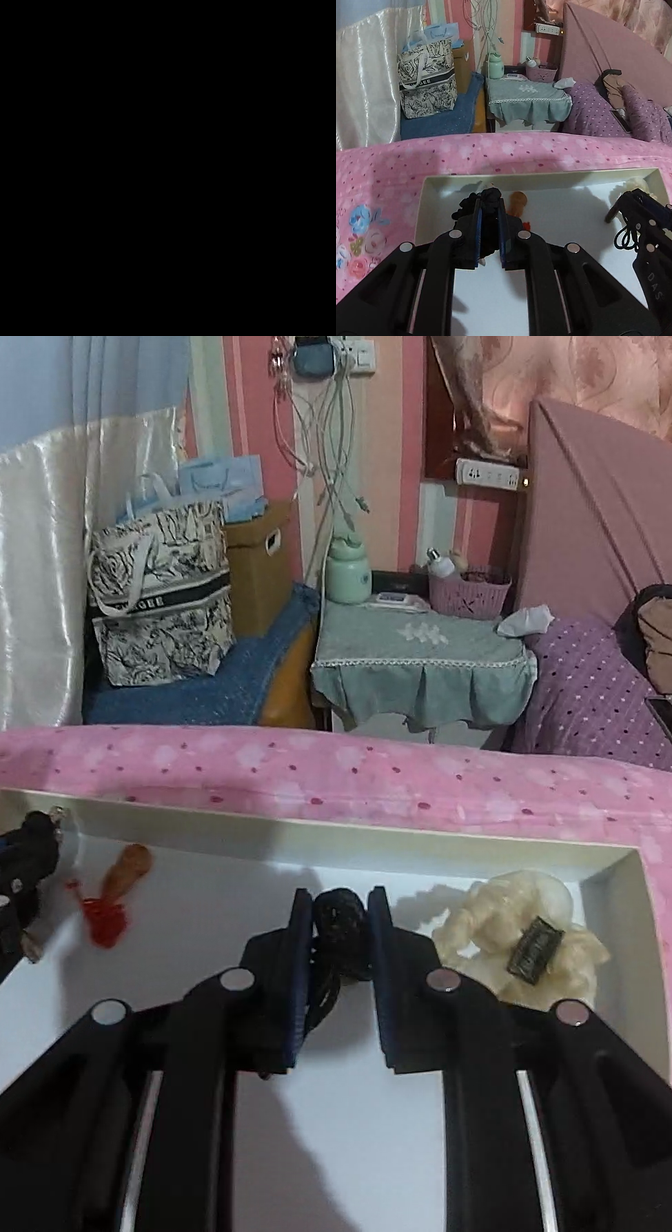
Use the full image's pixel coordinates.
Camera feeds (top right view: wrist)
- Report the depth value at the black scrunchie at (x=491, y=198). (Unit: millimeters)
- About 115 millimeters
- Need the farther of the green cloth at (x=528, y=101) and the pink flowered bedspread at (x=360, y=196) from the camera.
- The green cloth
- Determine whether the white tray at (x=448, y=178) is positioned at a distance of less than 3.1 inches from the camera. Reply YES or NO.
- NO
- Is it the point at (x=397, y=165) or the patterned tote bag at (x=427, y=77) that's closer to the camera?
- The point at (x=397, y=165)
